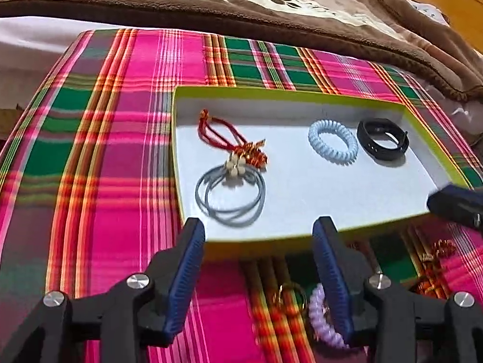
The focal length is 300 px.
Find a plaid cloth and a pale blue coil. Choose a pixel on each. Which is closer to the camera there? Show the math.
Plaid cloth: pixel (76, 207), depth ~ 17.4 cm
Pale blue coil: pixel (342, 157), depth ~ 27.0 cm
Depths: 17.4 < 27.0
Answer: plaid cloth
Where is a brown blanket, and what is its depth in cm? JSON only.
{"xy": [339, 7], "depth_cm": 108.6}
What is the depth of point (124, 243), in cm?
16.8
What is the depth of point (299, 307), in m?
0.168
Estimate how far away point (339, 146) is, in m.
0.291
